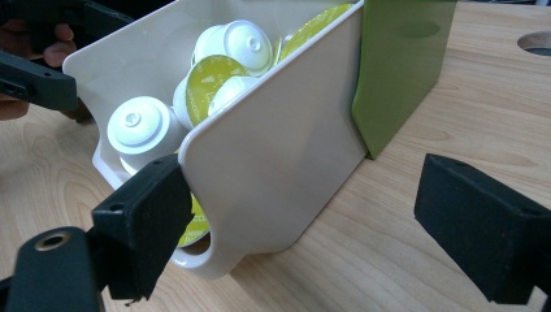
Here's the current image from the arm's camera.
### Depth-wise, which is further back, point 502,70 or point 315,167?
point 502,70

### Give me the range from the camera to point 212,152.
roughly 0.088 m

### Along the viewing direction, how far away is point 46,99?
roughly 0.158 m

